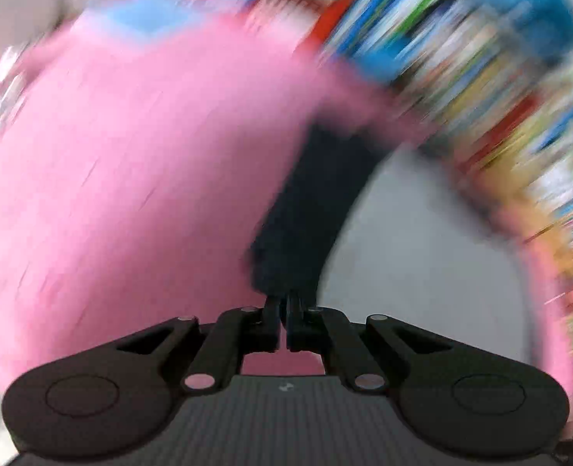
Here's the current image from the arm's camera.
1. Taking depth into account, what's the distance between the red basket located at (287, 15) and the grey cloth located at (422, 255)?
386 millimetres.
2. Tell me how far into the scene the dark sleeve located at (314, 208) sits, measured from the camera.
262 millimetres.
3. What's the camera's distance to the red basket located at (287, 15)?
353 millimetres.
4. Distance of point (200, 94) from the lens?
278 millimetres.
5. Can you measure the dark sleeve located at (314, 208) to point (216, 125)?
126 millimetres.
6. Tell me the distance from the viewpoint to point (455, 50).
351 millimetres.
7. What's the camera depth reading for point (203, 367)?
66 millimetres.
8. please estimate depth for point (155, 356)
67 millimetres.
